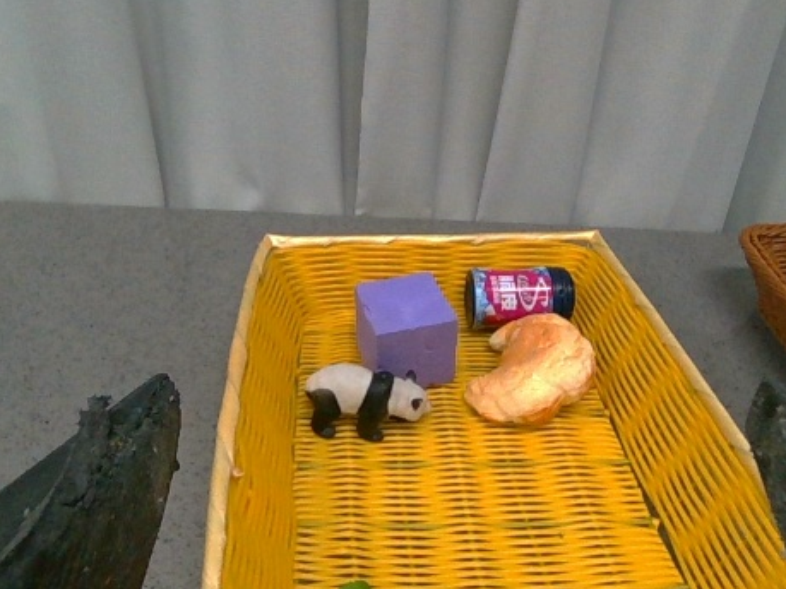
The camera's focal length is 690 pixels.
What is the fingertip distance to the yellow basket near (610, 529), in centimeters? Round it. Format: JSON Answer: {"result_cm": 34}
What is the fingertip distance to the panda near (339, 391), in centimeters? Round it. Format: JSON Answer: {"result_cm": 34}
